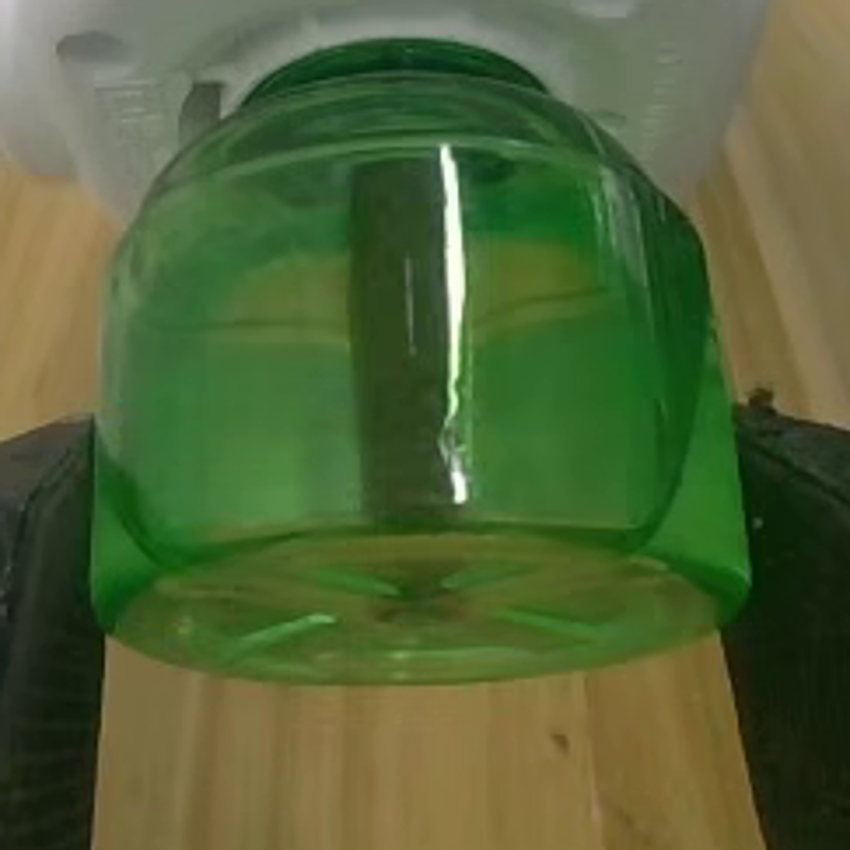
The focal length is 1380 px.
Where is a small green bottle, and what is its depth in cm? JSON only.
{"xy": [418, 421], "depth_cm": 7.4}
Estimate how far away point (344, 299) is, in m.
0.077
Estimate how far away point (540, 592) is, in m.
0.080
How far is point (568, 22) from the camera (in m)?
0.088
